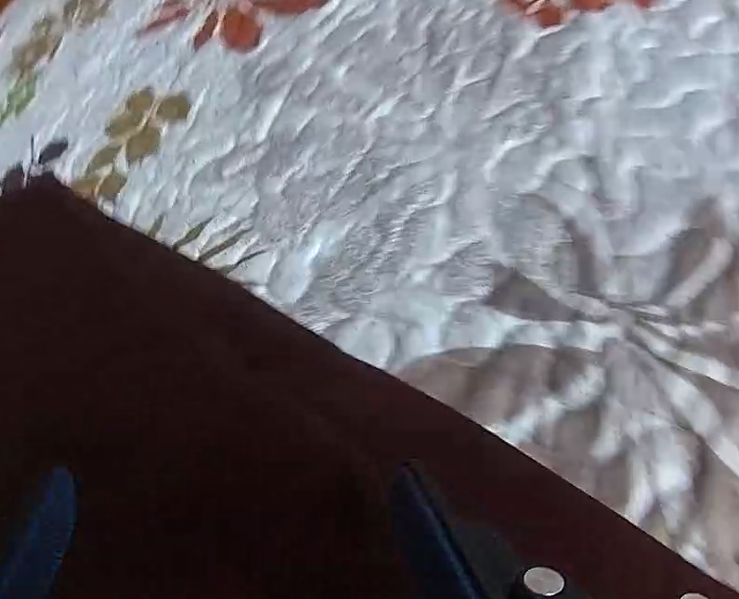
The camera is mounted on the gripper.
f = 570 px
From this vantage point, how far off is the spot at [232, 394]? [centimetres] Tell me briefly.
Answer:
I'd say 18.1 cm.
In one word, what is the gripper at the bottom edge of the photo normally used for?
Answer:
Grasping
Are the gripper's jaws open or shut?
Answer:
Open
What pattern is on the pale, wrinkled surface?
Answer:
It has a pattern of flowers and leaves in colours such as orange, olive and grey-brown.
